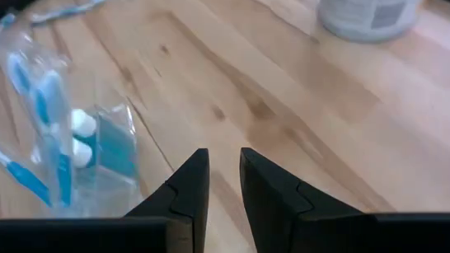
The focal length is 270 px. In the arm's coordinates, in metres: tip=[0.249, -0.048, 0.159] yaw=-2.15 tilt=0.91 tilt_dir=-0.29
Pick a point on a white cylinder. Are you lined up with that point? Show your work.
White cylinder: at (369, 3)
Where the gripper would land if lowered vertically: (277, 218)
Error right in the image ≈ 0.118 m
Error up in the image ≈ 0.183 m
Image right, in the arm's axes = (cos(yaw), sin(yaw)) = (cos(-2.15), sin(-2.15)) = (-0.547, -0.837)
Image up, in the arm's axes = (-sin(yaw), cos(yaw)) = (0.837, -0.547)
Move = error right × image right + error up × image up = 0.118 × (-0.547, -0.837) + 0.183 × (0.837, -0.547) = (0.089, -0.199) m
New position = tip + move = (0.249, -0.048) + (0.089, -0.199) = (0.338, -0.247) m
Length of the move = √(0.089² + (-0.199)²) = 0.218 m
Lined up (within 0.02 m)? 0.218 ≥ 0.02, so no
